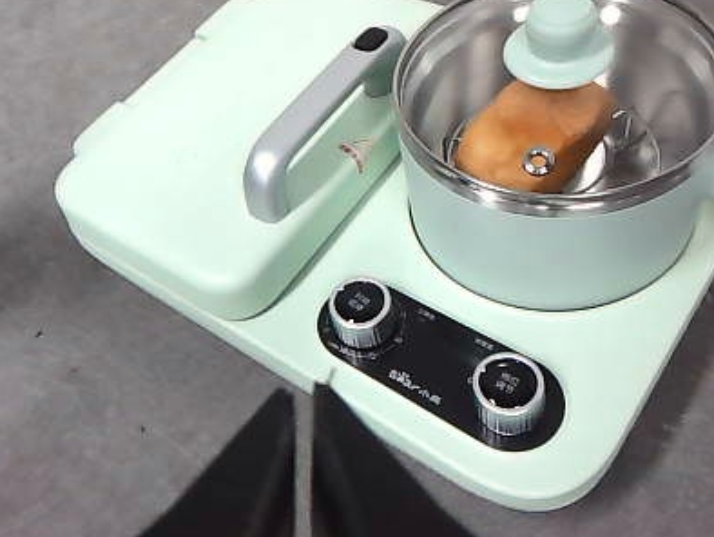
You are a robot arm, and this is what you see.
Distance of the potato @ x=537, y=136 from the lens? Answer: approx. 39 cm
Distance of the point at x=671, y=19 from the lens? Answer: approx. 41 cm
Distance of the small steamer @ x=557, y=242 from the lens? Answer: approx. 38 cm
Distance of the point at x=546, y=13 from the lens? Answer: approx. 37 cm
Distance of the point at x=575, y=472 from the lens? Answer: approx. 39 cm
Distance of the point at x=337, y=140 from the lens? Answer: approx. 47 cm
